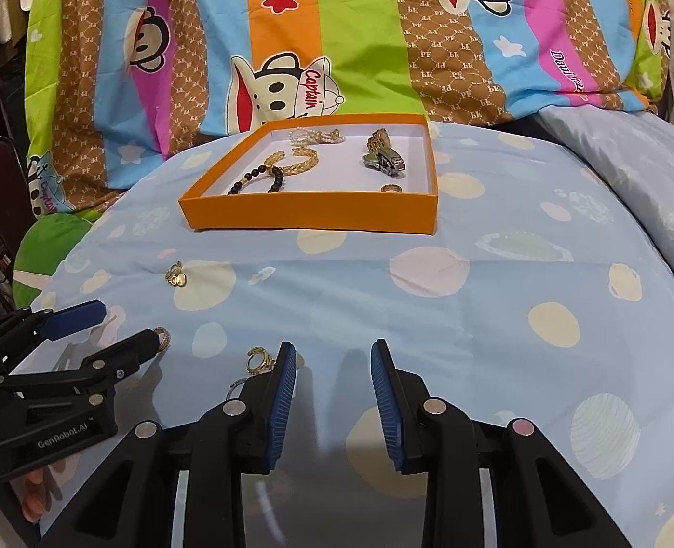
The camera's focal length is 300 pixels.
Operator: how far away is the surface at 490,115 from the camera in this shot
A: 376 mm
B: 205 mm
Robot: A
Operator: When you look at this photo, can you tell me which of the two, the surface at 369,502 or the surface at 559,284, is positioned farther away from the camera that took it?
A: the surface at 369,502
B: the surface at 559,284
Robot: B
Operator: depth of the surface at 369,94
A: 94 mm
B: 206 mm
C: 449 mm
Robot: C
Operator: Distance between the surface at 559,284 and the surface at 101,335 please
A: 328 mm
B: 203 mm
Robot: A
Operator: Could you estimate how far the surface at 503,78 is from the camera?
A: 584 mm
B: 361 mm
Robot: B
